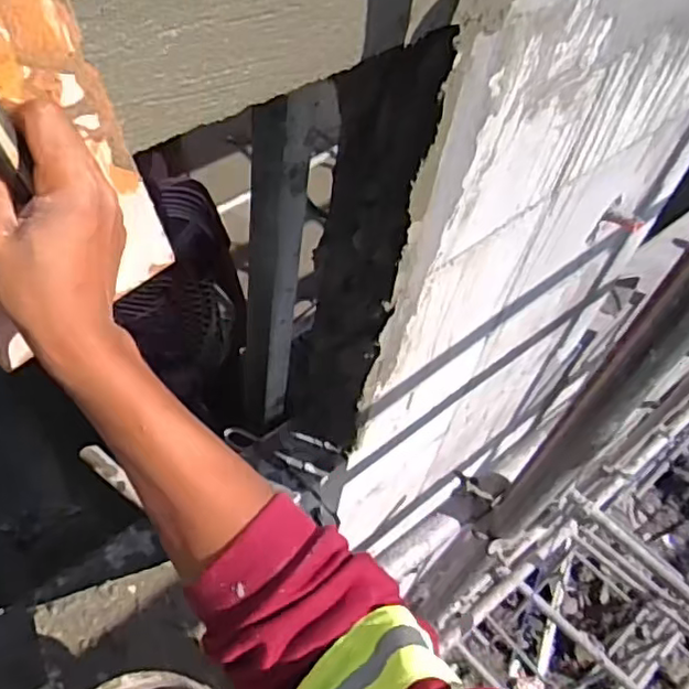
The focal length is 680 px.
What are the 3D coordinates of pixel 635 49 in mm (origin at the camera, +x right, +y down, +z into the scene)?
(383, -395, 987)

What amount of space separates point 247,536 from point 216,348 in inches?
67.15

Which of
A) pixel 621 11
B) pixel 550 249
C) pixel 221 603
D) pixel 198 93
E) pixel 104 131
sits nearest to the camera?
pixel 221 603

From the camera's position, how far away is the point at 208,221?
173.4cm

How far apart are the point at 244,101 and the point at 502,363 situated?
1.213 meters

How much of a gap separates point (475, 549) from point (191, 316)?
3.355 ft

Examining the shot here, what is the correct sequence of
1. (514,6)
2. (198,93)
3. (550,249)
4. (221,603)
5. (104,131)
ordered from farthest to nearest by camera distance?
(550,249)
(514,6)
(198,93)
(104,131)
(221,603)

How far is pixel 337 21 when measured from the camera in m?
0.532

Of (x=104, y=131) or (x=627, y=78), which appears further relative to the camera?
(x=627, y=78)

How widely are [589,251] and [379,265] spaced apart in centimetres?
76.8

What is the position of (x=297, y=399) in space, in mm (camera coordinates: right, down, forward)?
(-99, 108, 1298)

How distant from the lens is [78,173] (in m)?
0.337

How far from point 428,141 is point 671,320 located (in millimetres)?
301

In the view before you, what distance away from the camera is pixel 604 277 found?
5.638 ft

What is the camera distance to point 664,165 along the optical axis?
4.731 ft

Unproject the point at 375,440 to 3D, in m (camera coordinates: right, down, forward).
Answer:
(0.050, 0.187, 1.317)

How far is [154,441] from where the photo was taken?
351 millimetres

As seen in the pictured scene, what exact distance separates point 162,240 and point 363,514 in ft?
4.033

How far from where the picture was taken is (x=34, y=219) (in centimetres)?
33.3

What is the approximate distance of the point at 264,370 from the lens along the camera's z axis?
3.969 ft

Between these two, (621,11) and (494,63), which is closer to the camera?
(494,63)

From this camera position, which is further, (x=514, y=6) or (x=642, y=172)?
(x=642, y=172)

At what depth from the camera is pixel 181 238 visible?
5.435 ft
